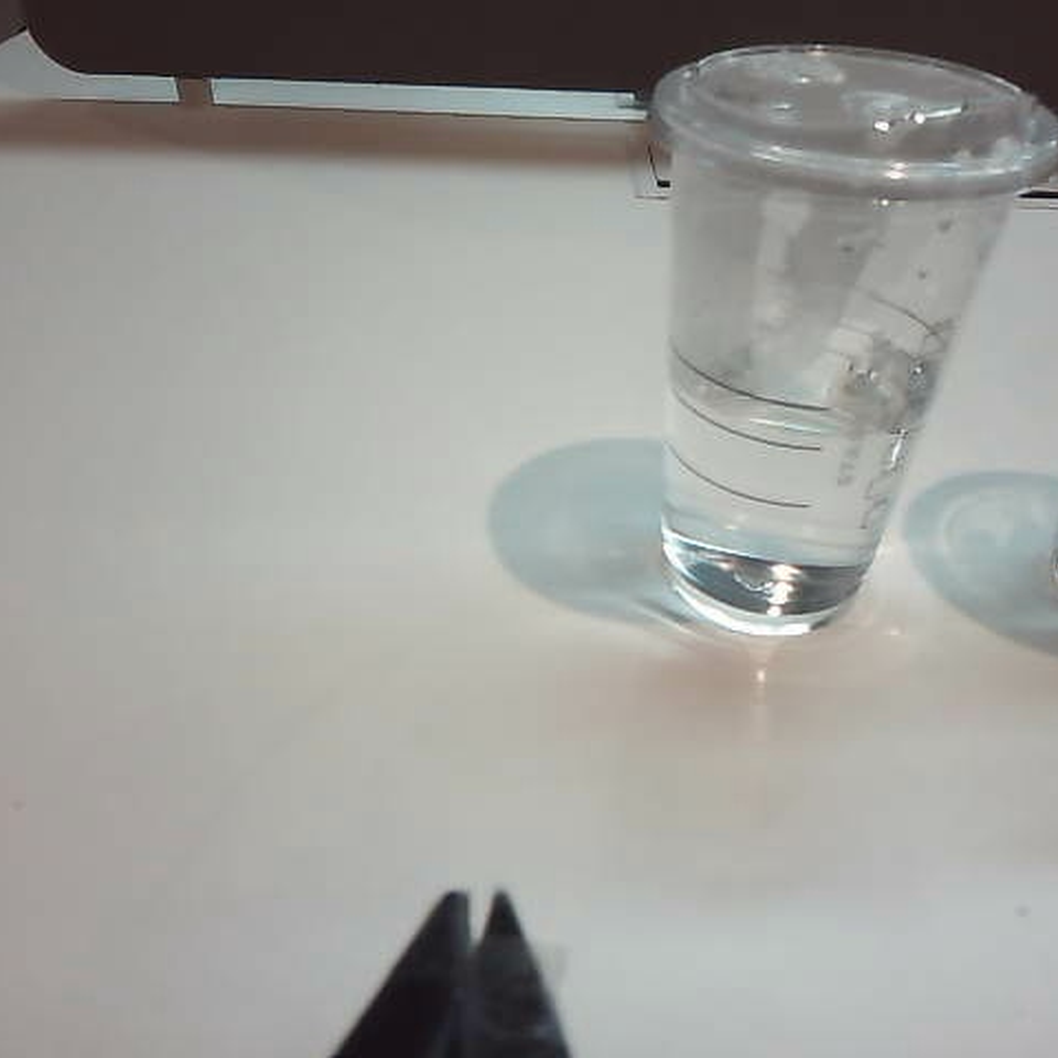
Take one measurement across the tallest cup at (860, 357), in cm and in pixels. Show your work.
Real size: about 14.6 cm
Endpoints: (856, 50), (864, 576)
Size in the image = sqrt((864 - 856)^2 + (576 - 50)^2) = 526 px
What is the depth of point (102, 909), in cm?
22.7
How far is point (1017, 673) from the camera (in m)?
0.298
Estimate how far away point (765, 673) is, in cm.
29.3
